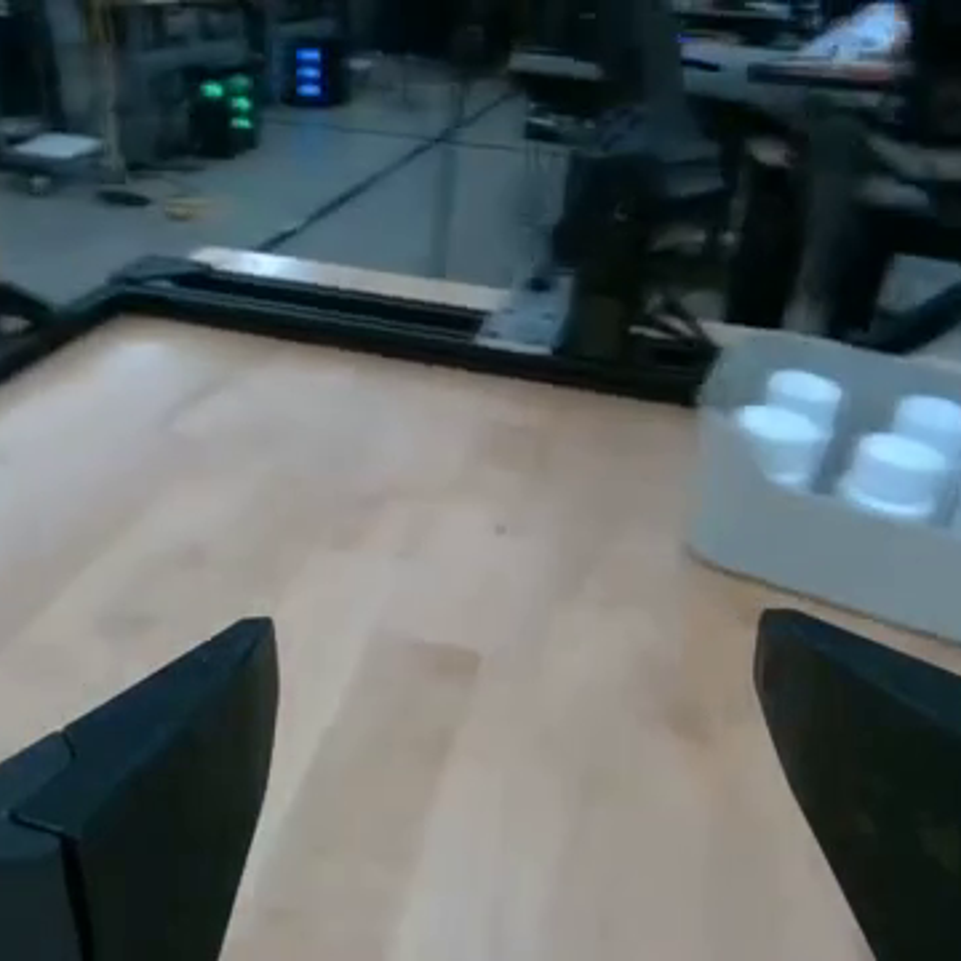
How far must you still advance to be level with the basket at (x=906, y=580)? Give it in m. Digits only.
0.246
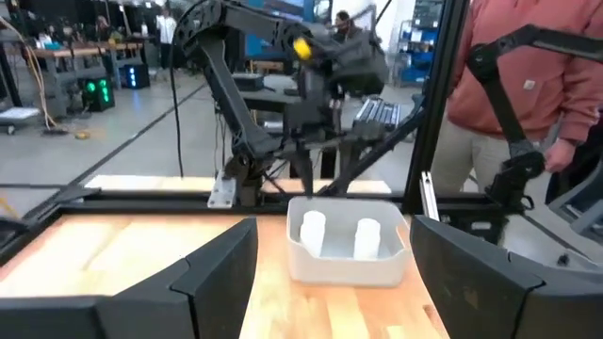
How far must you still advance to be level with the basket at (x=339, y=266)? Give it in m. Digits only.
0.274
